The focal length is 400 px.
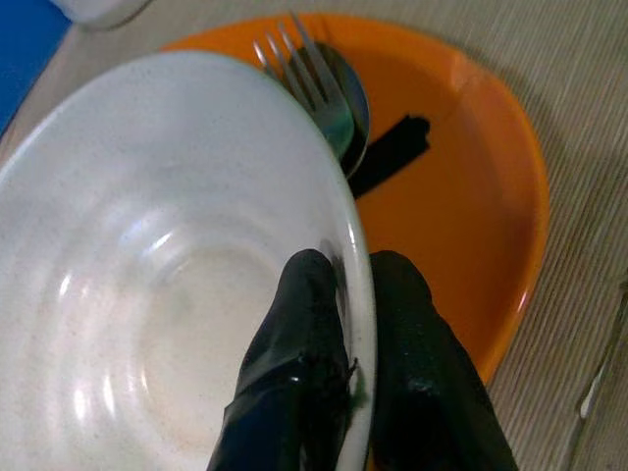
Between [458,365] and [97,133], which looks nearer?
[458,365]

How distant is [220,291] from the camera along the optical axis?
0.134 m

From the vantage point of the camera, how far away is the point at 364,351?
64 millimetres

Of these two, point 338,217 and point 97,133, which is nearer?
point 338,217

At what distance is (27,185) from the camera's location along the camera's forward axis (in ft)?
0.445

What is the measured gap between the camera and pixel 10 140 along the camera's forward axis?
0.997ft

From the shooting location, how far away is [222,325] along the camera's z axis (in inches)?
5.13

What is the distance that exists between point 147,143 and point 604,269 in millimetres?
146

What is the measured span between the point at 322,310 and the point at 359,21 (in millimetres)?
138

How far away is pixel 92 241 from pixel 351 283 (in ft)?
0.392

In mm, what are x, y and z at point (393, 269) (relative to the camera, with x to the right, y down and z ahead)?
(15, 7, 77)

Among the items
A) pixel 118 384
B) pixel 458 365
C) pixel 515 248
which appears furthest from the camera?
pixel 118 384

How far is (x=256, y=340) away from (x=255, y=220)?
0.062 m

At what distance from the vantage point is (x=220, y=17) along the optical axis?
221 millimetres

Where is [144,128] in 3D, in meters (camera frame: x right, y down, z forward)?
(-0.056, -0.034, 0.130)

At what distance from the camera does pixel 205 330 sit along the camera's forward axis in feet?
0.437

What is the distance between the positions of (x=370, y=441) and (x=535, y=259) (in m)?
0.079

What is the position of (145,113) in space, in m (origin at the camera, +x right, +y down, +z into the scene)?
(-0.054, -0.038, 0.127)

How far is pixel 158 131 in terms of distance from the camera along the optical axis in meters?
0.130

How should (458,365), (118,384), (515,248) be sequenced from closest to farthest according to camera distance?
(458,365), (515,248), (118,384)

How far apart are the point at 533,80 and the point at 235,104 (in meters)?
0.104

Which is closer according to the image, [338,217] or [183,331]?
[338,217]

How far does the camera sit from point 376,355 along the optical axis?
6.4 cm
